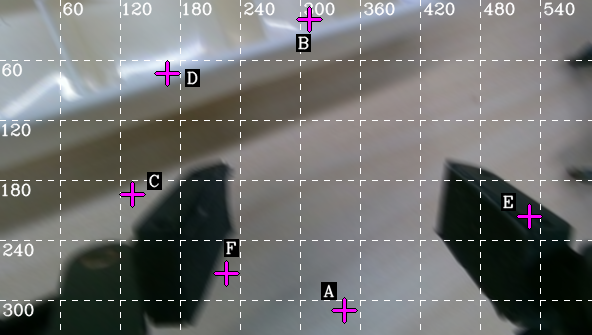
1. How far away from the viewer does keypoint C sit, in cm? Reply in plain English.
Keypoint C sits about 14.3 centimeters away.
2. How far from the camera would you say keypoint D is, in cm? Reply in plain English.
Keypoint D sits about 7.5 centimeters away.
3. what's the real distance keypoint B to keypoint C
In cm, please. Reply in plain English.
About 11.8 centimeters, straight-line.
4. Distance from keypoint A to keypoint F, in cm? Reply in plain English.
About 6.5 centimeters apart.
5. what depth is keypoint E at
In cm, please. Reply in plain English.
It's roughly 6.9 centimeters from the lens.
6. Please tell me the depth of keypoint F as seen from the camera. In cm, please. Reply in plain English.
Roughly 15.5 centimeters from the viewpoint.
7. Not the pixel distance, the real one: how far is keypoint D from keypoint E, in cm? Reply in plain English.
Best guess: 8.4 centimeters.
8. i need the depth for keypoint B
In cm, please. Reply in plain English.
Somewhere near 16.8 centimeters.
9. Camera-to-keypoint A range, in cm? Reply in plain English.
Keypoint A sits about 17.5 centimeters away.
